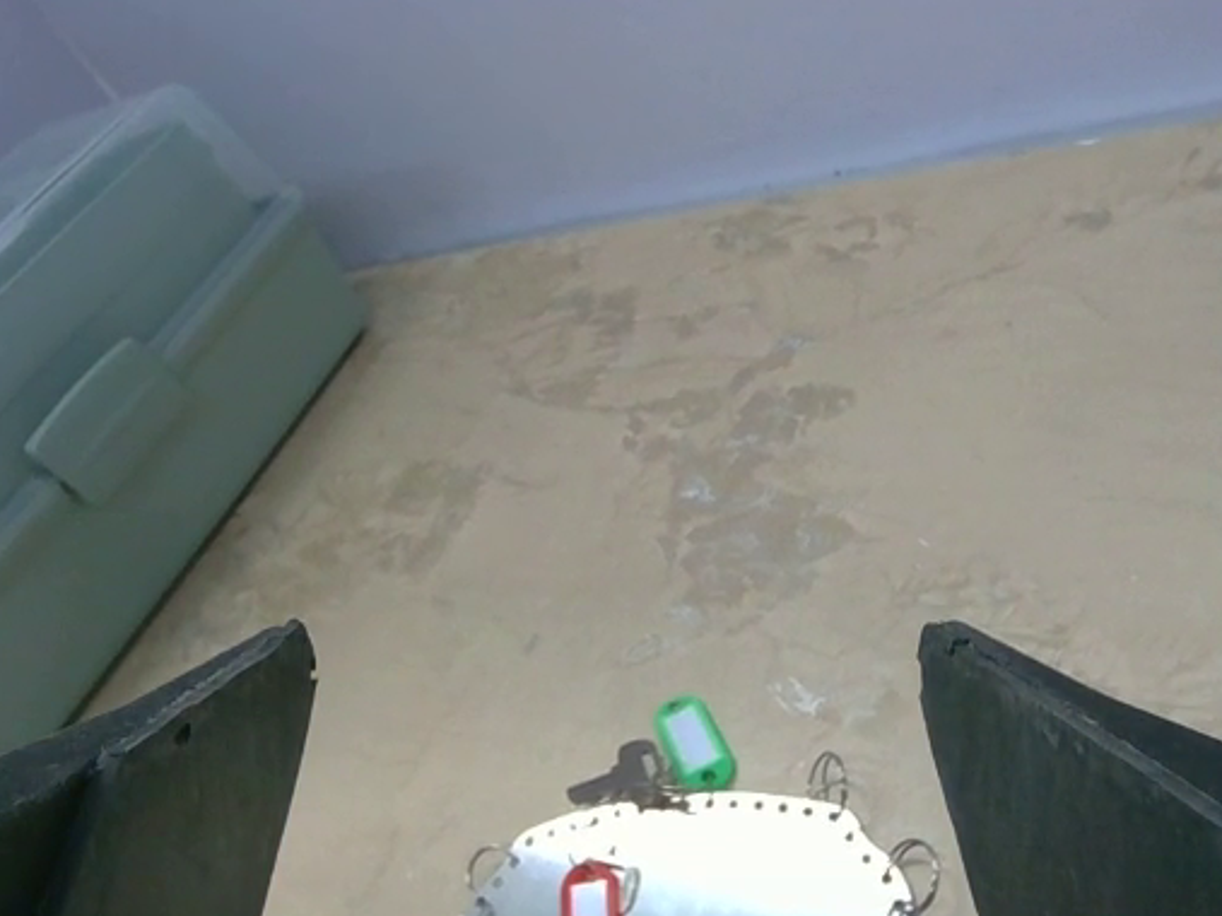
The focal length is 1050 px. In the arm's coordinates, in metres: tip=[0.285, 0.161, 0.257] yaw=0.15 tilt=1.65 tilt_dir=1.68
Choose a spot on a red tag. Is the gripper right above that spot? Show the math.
Red tag: at (591, 890)
Going straight down, the gripper lands: below the image
Gap right in the image ≈ -0.128 m
Gap up in the image ≈ 0.087 m
Image right, in the arm's axes = (cos(yaw), sin(yaw)) = (cos(0.15), sin(0.15)) = (0.989, 0.149)
Image up, in the arm's axes = (-sin(yaw), cos(yaw)) = (-0.149, 0.989)
Move = gap right · image right + gap up · image up = -0.128 · (0.989, 0.149) + 0.087 · (-0.149, 0.989) = (-0.140, 0.067) m
New position = tip + move = (0.285, 0.161) + (-0.140, 0.067) = (0.145, 0.228) m
Length of the move = √((-0.140)² + 0.067²) = 0.155 m
Lined up (within 0.02 m)? 0.155 ≥ 0.02, so no
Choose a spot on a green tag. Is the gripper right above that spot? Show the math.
Green tag: at (690, 738)
Going straight down, the gripper lands: below the image
Gap right in the image ≈ -0.087 m
Gap up in the image ≈ 0.143 m
Image right, in the arm's axes = (cos(yaw), sin(yaw)) = (cos(0.15), sin(0.15)) = (0.989, 0.149)
Image up, in the arm's axes = (-sin(yaw), cos(yaw)) = (-0.149, 0.989)
Move = gap right · image right + gap up · image up = -0.087 · (0.989, 0.149) + 0.143 · (-0.149, 0.989) = (-0.107, 0.128) m
New position = tip + move = (0.285, 0.161) + (-0.107, 0.128) = (0.178, 0.289) m
Length of the move = √((-0.107)² + 0.128²) = 0.167 m
Lined up (within 0.02 m)? 0.167 ≥ 0.02, so no
